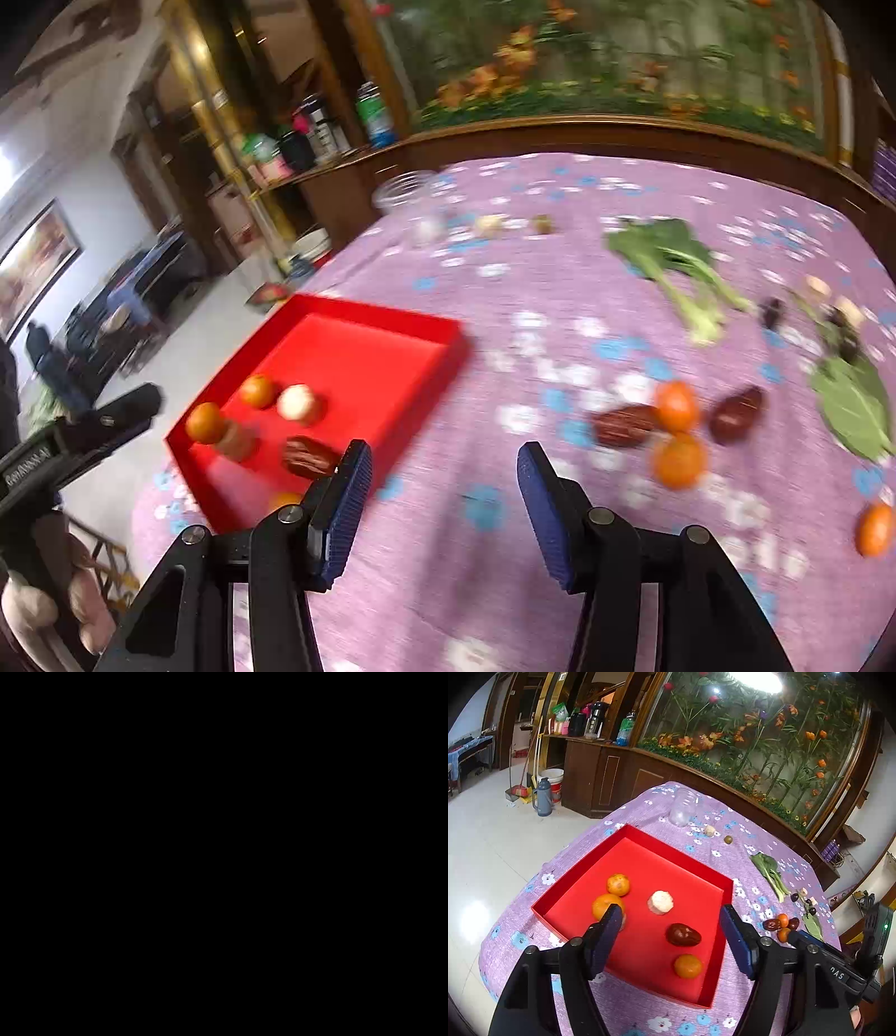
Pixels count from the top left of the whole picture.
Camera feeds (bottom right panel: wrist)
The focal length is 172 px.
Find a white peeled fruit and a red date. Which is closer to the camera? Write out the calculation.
White peeled fruit: pixel (660, 902), depth ~ 23.4 cm
Red date: pixel (683, 935), depth ~ 20.3 cm
Comparison: 20.3 < 23.4
Closer to the camera: red date
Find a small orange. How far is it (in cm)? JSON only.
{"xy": [688, 966], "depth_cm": 17.6}
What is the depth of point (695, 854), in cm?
38.4
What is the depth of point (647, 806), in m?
0.441
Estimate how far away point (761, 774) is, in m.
1.142
